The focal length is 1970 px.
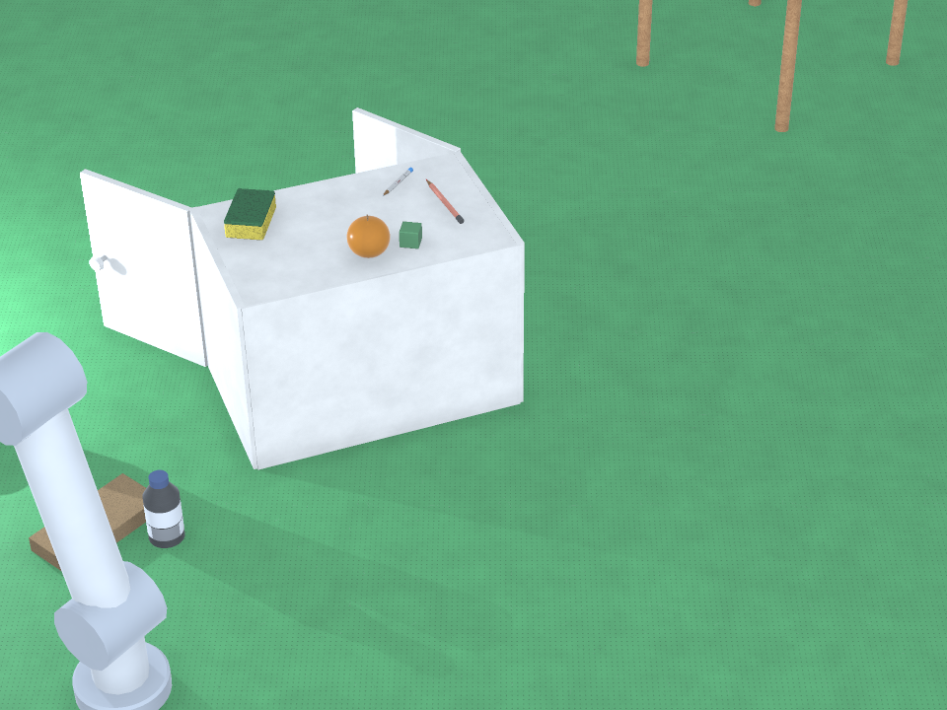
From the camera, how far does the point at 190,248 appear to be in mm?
3278

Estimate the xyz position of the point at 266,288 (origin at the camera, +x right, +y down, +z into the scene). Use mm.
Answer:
(-321, -103, 3061)

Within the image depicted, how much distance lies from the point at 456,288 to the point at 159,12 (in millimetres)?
1614

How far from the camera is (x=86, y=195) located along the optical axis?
10.997ft

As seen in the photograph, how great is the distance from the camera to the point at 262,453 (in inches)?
126.25

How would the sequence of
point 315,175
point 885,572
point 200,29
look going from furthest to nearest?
point 200,29 → point 315,175 → point 885,572

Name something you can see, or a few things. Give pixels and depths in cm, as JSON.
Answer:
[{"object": "cube", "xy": [410, 235], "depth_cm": 312.5}, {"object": "bottle", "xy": [163, 511], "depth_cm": 303.3}]

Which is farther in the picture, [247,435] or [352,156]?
[352,156]

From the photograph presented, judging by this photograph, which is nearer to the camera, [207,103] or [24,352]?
[24,352]

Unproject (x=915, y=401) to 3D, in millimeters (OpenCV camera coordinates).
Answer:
(751, 80, 3345)

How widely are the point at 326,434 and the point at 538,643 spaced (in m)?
0.550

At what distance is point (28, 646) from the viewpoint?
2919 millimetres

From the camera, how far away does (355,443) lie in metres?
3.268

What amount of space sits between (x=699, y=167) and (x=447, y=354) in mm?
935

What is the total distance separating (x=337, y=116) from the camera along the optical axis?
4.090m

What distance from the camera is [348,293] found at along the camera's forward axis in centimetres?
307.8

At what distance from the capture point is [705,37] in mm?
4336

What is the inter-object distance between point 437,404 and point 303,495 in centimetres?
28.0
